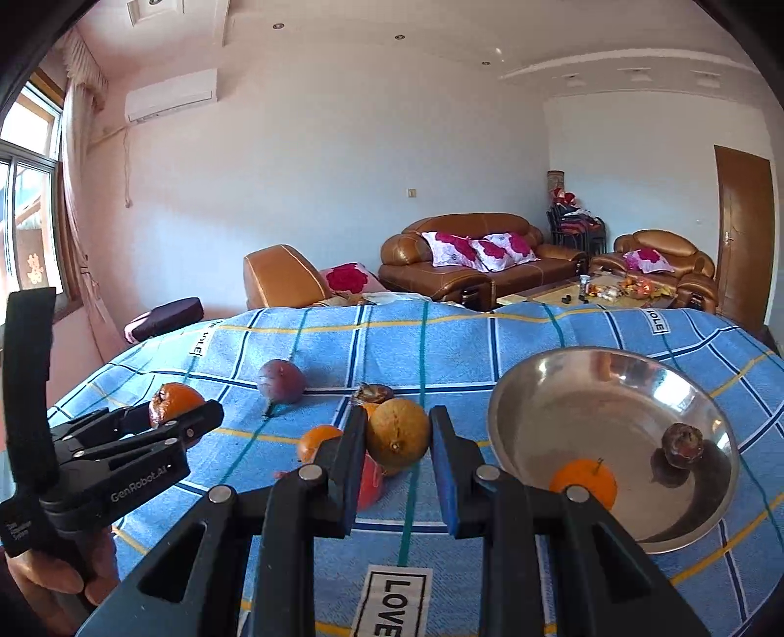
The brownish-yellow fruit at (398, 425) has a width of 0.027 meters.
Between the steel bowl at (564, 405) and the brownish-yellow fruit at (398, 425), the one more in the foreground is the brownish-yellow fruit.
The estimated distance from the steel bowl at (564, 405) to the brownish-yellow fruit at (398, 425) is 0.220 meters.
